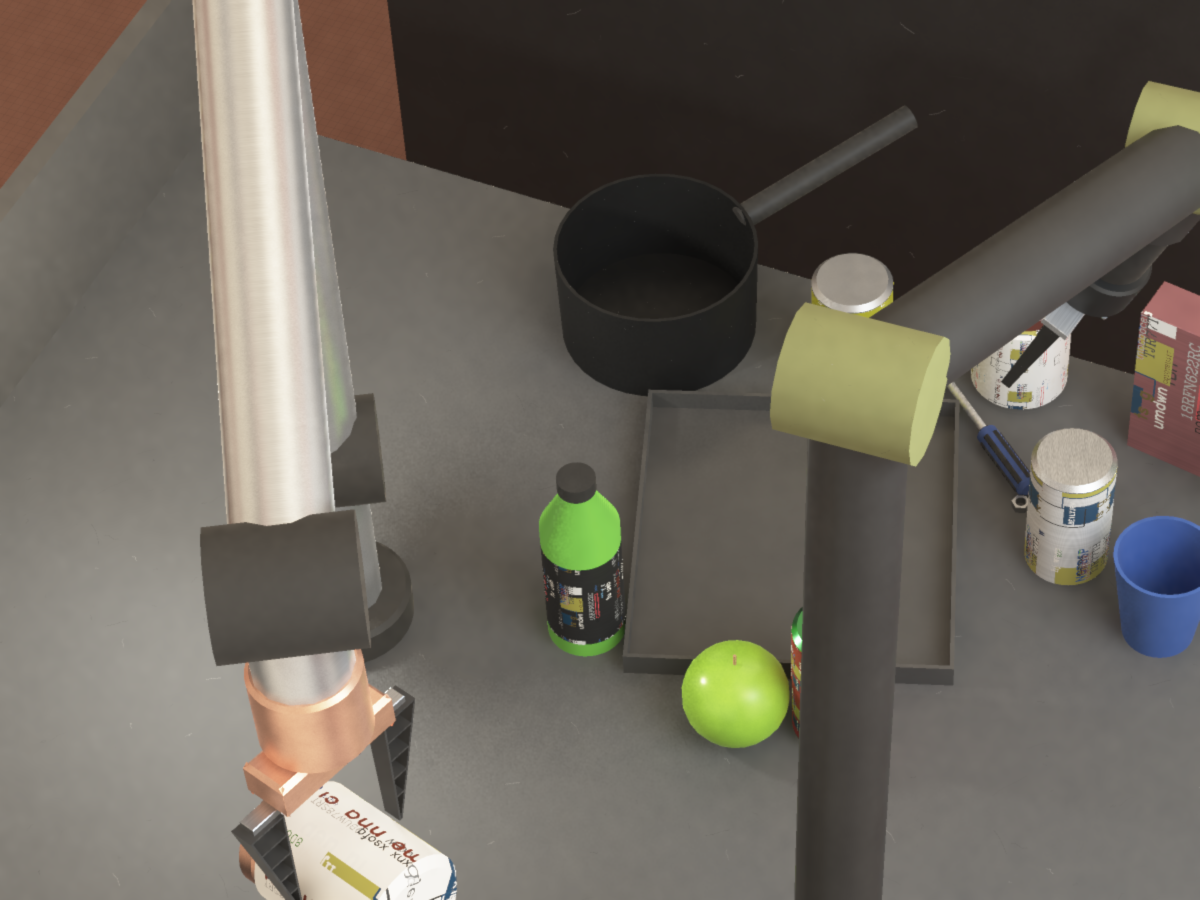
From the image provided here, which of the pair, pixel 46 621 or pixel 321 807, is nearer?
pixel 321 807

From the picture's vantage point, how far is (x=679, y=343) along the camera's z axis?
9.394ft

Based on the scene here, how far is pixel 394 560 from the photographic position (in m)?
2.77

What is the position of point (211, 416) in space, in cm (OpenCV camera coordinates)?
(-32.5, -2.8, 292.1)

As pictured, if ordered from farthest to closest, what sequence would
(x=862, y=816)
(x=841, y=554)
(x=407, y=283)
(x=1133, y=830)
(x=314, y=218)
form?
(x=407, y=283) > (x=1133, y=830) > (x=314, y=218) > (x=862, y=816) > (x=841, y=554)

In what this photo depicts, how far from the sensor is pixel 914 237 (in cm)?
341.3

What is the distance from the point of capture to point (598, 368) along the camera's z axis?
2.91 meters

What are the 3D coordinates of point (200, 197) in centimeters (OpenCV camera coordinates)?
(-35.3, -22.3, 309.0)

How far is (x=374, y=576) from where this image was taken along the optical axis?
272.1 cm

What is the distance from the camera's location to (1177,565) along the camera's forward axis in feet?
8.91

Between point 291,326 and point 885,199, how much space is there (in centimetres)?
137.7

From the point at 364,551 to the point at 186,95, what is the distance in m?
0.59

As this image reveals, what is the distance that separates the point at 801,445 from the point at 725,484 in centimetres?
7.5

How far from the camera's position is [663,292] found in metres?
2.98

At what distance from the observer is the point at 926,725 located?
268.1 centimetres

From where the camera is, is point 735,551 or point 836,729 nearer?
point 836,729

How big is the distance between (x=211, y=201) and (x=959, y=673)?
0.82m
